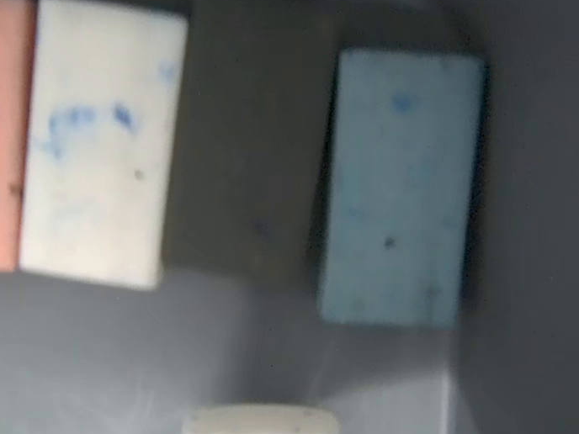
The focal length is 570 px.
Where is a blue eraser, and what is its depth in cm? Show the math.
Pixel: (405, 96)
Endpoints: (391, 324), (412, 53)
Apparent size = √((412 - 391)² + (324 - 53)²) = 272 px
Real size ≈ 4.4 cm
Distance = focal length × real size / apparent size = 570 × 4.4 / 272 = 9.2 cm
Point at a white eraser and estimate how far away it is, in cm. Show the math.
Pixel: (107, 64)
Endpoints: (29, 134), (172, 150)
Apparent size = √((172 - 29)² + (150 - 134)²) = 144 px
Real size ≈ 2.4 cm
Distance = focal length × real size / apparent size = 570 × 2.4 / 144 = 9.5 cm
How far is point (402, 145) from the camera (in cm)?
9.6
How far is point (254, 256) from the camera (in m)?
0.10
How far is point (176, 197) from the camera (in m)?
0.10
